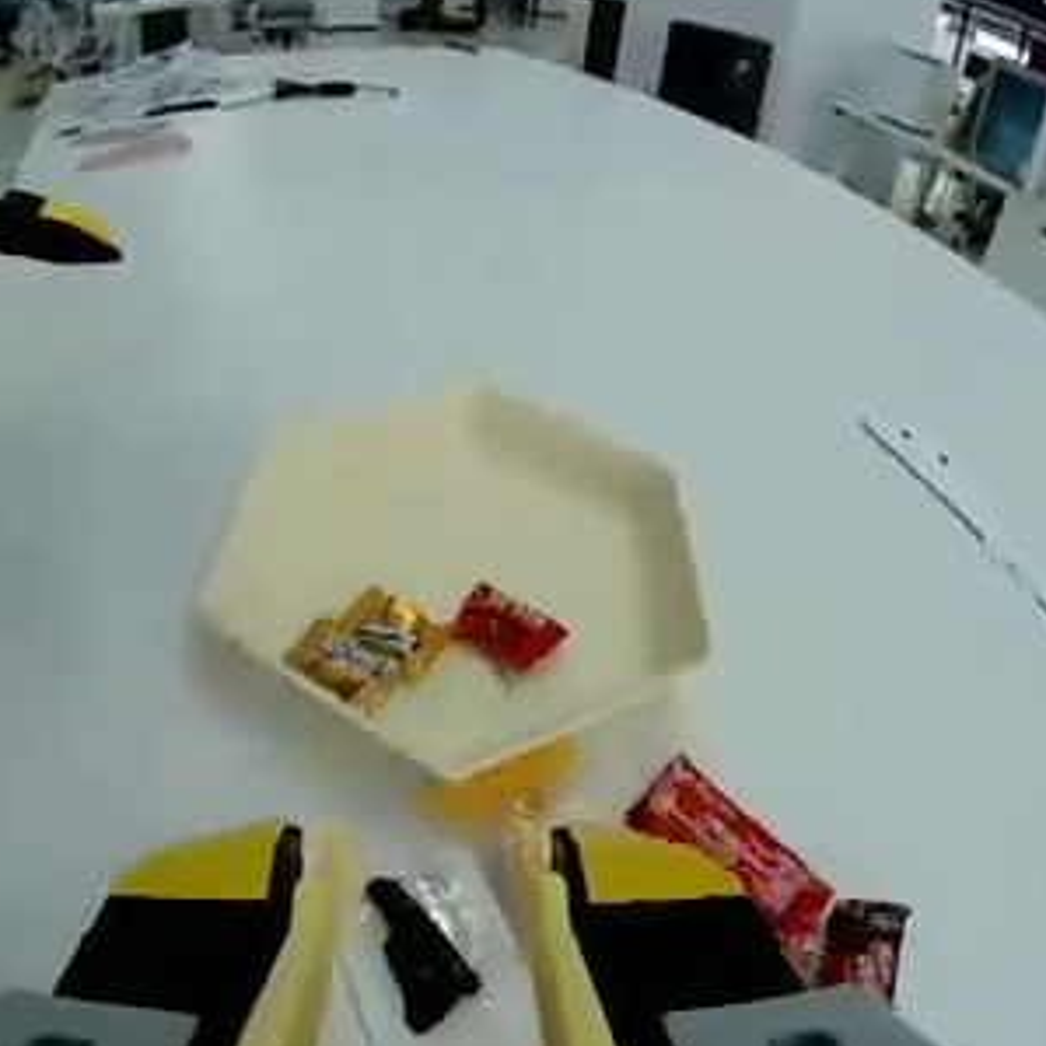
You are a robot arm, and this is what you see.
<question>I'd like to know the width of the cream hexagonal tray at (432, 498). Tell me briefly.</question>
<answer>Maybe 203 mm.</answer>
<question>Tell me which of the red sweet at (502, 627) and the cream hexagonal tray at (432, 498) is more distant from the lens. Tell me briefly.</question>
<answer>Probably the cream hexagonal tray.</answer>
